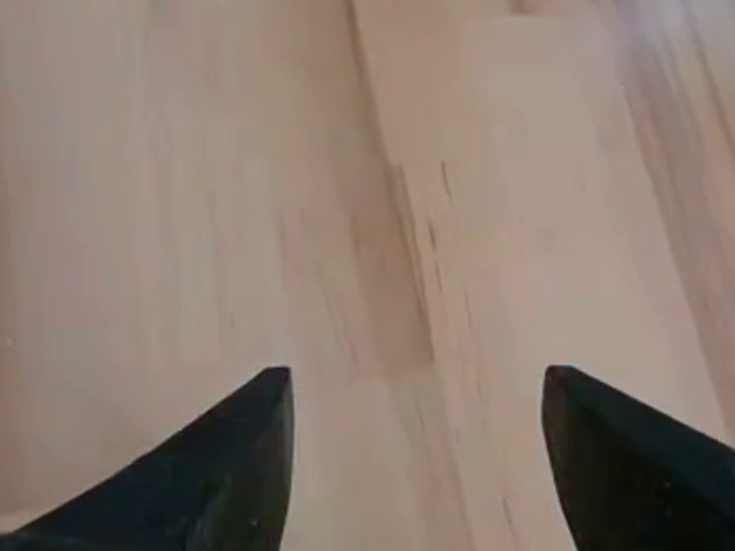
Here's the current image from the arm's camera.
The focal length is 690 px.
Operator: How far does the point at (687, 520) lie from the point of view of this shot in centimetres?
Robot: 7.0 centimeters.
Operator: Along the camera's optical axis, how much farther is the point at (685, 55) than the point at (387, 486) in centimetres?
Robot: 9.7 centimeters.
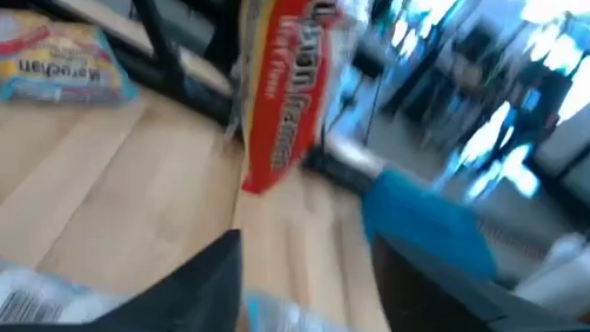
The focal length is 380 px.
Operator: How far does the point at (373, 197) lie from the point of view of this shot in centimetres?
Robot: 56.7 centimeters.
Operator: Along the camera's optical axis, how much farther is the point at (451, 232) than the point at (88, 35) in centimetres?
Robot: 12.1 centimeters.
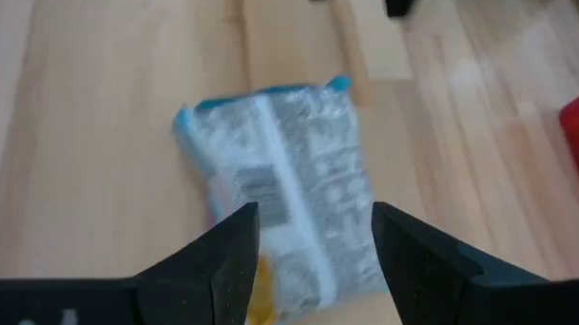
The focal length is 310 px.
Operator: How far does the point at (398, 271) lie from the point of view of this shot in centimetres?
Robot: 8.7 centimeters.
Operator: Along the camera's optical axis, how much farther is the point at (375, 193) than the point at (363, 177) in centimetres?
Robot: 3.0 centimeters.
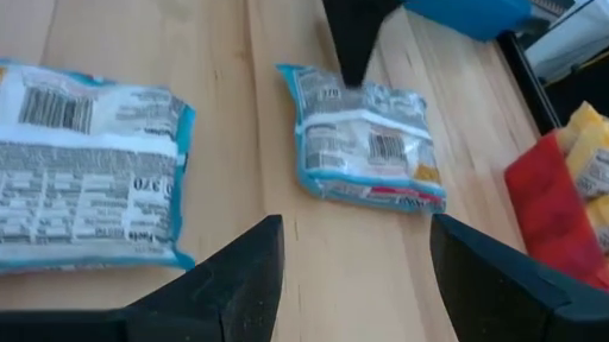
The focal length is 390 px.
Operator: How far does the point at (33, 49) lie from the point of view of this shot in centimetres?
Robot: 24.2 centimeters.
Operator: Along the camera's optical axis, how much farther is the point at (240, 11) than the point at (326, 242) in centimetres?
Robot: 6.7 centimeters.
